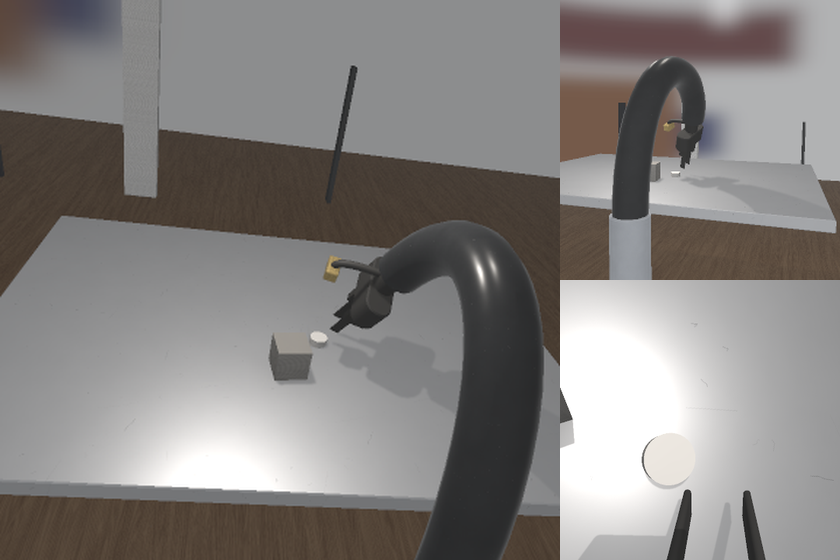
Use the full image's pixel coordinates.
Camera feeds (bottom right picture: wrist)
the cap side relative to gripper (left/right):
left
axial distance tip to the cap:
0.022 meters
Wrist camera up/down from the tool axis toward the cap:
up
